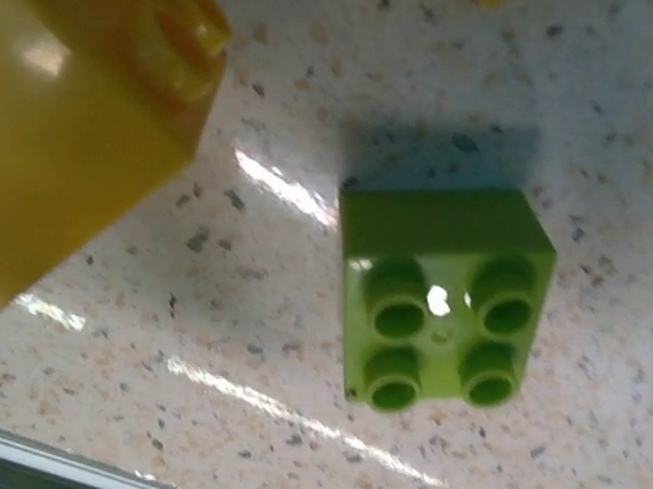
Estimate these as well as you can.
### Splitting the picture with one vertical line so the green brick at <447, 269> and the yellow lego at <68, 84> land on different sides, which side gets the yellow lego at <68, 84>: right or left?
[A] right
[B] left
[B]

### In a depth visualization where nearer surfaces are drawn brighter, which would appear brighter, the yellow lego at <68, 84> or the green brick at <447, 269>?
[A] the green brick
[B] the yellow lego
[B]

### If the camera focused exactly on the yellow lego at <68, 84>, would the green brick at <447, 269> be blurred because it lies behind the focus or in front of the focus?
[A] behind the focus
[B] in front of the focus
[A]

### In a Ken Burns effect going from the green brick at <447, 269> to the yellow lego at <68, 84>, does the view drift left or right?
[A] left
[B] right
[A]

